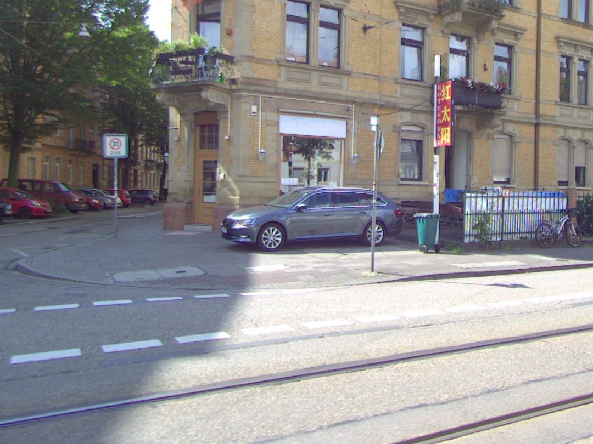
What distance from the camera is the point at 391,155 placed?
63.9 ft

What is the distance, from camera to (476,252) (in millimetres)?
12266

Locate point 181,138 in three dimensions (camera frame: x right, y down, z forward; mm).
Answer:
(-3744, -2663, 18348)

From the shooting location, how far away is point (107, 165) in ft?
202

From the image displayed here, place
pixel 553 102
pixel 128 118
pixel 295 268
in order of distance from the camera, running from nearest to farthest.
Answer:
pixel 295 268 → pixel 553 102 → pixel 128 118

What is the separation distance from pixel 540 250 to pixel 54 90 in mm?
26433

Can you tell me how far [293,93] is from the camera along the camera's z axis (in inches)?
696

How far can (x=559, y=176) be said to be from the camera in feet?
76.5

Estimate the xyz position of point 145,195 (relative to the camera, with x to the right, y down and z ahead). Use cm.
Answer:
(-1419, -243, 5360)

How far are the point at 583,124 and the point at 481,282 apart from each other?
1851 cm

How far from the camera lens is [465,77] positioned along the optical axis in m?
19.0

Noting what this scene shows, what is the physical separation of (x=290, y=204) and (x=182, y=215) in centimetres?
618

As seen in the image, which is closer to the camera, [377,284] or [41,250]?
[377,284]

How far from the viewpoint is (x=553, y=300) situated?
7.18 meters

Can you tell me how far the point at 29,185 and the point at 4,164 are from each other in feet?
19.7

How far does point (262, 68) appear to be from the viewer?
17206 mm

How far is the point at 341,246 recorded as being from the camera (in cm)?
1314

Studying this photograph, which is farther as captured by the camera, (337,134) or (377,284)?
(337,134)

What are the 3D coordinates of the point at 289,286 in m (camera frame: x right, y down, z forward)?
(-0.09, 0.95, 8.47)

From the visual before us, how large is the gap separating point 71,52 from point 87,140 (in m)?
26.3

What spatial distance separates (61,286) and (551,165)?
20636mm

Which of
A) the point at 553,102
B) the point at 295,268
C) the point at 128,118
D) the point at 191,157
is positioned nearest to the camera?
the point at 295,268

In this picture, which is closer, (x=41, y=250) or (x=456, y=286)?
(x=456, y=286)
